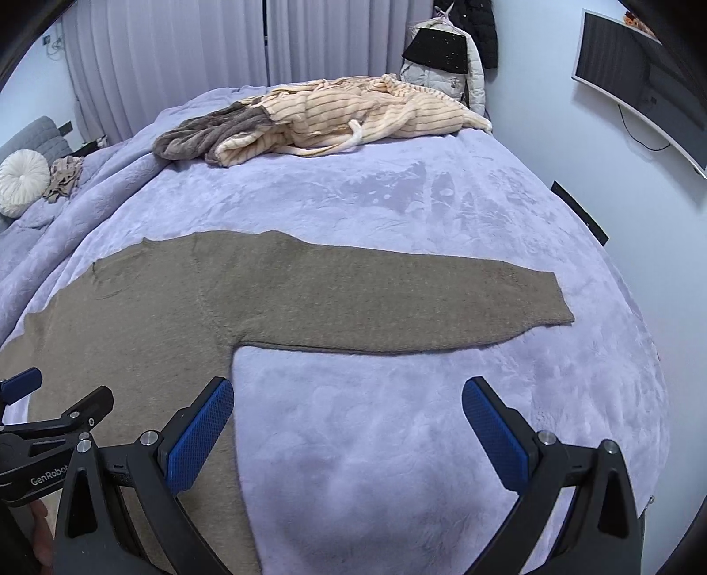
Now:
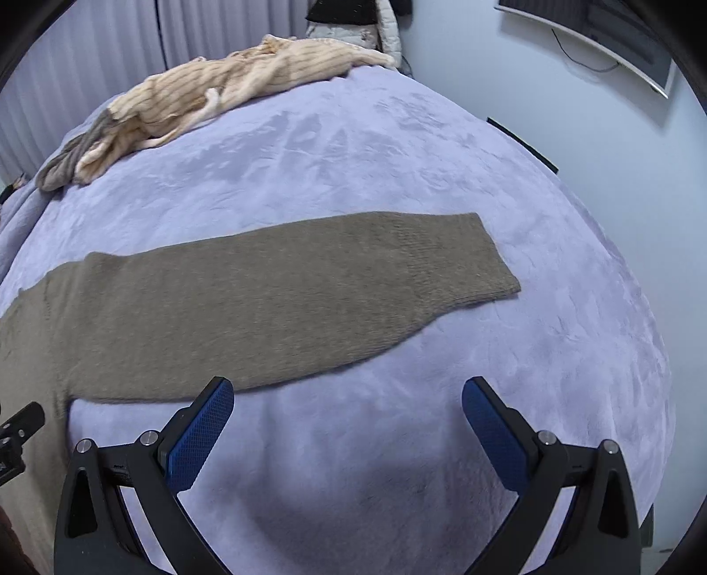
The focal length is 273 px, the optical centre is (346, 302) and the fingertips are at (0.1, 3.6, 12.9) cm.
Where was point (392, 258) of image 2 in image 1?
[511, 290]
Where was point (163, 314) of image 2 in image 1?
[362, 294]
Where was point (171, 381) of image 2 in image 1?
[377, 339]
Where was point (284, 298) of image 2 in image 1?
[453, 301]
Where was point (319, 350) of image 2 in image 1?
[476, 333]
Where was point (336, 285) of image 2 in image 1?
[482, 299]
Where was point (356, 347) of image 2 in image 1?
[495, 335]
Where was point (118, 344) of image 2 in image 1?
[315, 308]
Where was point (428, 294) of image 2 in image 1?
[529, 314]
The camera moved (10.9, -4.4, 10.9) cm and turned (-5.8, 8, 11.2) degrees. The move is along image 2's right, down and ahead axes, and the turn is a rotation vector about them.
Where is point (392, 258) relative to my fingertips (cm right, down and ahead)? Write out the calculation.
Match in image 1: (511, 290)
Lens distortion: too large to triangulate
Depth by eye ≈ 18.0 cm
Right of the camera ≈ 3.2 cm
Down from the camera ≈ -3.0 cm
From the fingertips = (right, down, depth) - fingertips = (3.2, -3.0, 18.0) - (0.1, 3.6, 12.9) = (3.1, -6.6, 5.1) cm
Would the fingertips close on that exact spot? no
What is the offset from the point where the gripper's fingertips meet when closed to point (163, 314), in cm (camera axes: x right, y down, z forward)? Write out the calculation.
Match in image 1: (362, 294)
Lens distortion: too large to triangulate
Depth by eye ≈ 17.1 cm
Right of the camera ≈ -13.7 cm
Down from the camera ≈ 0.9 cm
From the fingertips = (right, down, depth) - fingertips = (-13.7, 0.9, 17.1) - (0.1, 3.6, 12.9) = (-13.8, -2.7, 4.2) cm
Would the fingertips close on that exact spot? no
